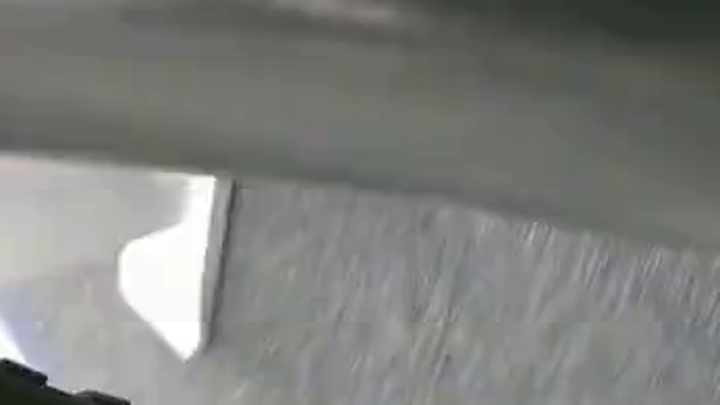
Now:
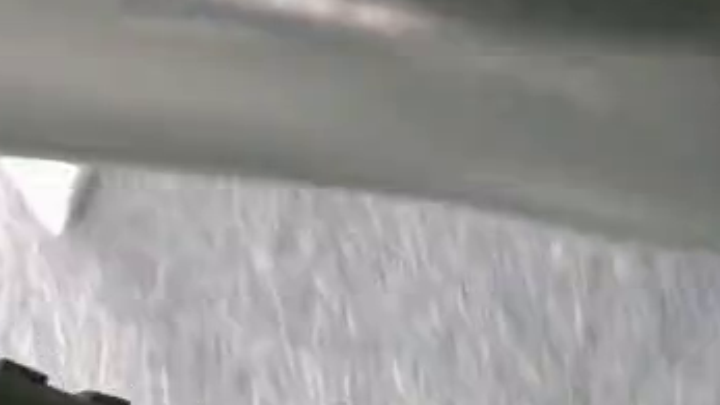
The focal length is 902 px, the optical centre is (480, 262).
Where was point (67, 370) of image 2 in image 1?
out of view
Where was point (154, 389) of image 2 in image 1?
out of view
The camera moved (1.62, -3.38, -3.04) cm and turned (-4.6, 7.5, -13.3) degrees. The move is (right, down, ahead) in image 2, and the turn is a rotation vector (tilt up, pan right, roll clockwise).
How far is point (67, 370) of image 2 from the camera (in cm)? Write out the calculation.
In image 1: out of view, so can't triangulate
Depth: about 108.0 cm
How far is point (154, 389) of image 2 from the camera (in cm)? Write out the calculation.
In image 1: out of view, so can't triangulate
Depth: about 96.8 cm
